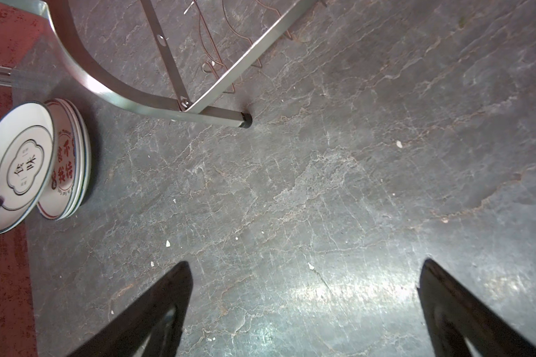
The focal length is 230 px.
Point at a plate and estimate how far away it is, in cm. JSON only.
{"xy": [57, 196], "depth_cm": 43.1}
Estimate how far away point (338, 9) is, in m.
0.22
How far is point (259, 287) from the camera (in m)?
0.26
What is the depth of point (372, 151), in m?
0.21
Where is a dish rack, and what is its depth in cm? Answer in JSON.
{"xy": [44, 1], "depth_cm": 14.3}
